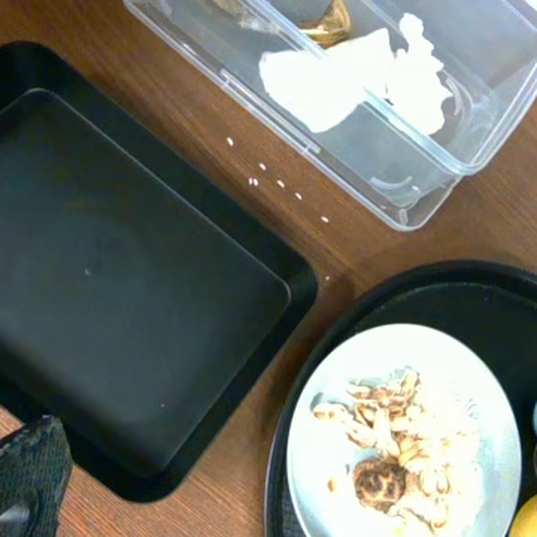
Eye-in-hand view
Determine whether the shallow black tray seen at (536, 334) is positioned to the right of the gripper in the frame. Yes
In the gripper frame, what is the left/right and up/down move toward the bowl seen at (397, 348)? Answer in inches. Right by 2.8 inches, then down by 5.8 inches
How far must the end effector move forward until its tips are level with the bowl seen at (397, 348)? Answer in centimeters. 23.8 centimeters
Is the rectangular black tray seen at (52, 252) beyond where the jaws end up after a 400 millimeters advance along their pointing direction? No
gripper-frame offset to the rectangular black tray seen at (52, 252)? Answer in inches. Left by 6.8 inches, then down by 2.5 inches, then forward by 9.1 inches
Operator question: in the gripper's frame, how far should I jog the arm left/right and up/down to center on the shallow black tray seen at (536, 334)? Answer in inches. Right by 8.0 inches, then down by 6.6 inches
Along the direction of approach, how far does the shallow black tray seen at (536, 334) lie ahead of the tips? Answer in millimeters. 288 millimeters
